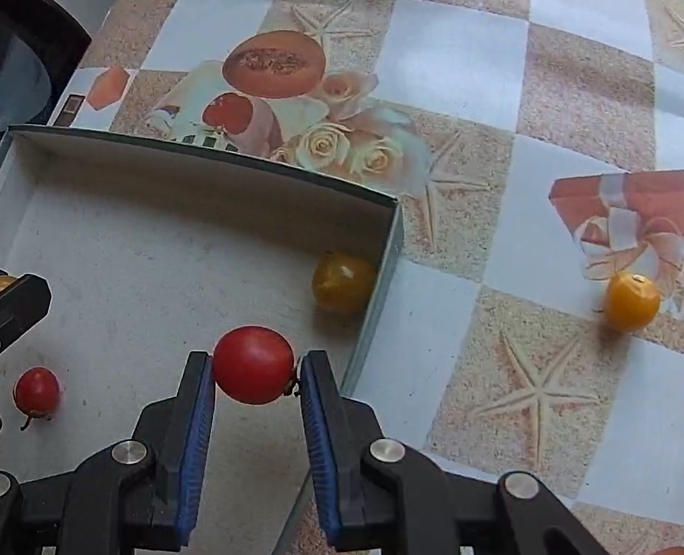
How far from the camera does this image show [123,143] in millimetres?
170

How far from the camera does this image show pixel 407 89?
182 millimetres

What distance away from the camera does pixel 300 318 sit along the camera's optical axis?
170mm

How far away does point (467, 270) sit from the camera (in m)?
0.16

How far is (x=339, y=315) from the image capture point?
0.551 ft

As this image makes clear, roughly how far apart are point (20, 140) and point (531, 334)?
0.859 feet

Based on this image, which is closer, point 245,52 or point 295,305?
point 295,305

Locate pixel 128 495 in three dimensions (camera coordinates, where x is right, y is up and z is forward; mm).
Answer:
(-35, -39, 65)

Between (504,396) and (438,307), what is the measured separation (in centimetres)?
4.1

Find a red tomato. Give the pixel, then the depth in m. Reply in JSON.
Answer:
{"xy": [253, 354], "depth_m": 0.110}

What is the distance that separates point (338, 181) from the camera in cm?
14.4

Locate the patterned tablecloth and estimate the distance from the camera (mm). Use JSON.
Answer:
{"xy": [487, 61], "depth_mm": 177}

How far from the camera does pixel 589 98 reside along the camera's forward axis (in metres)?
0.17

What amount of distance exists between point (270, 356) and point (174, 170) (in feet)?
0.35

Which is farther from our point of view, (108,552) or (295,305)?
(295,305)

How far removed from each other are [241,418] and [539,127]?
167 millimetres

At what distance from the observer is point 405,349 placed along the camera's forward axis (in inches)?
6.44

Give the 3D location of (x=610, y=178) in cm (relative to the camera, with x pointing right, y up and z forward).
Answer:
(11.2, 3.7, 15.8)

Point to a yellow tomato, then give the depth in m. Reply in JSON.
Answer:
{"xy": [632, 301], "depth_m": 0.133}

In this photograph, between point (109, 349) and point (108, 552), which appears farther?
point (109, 349)
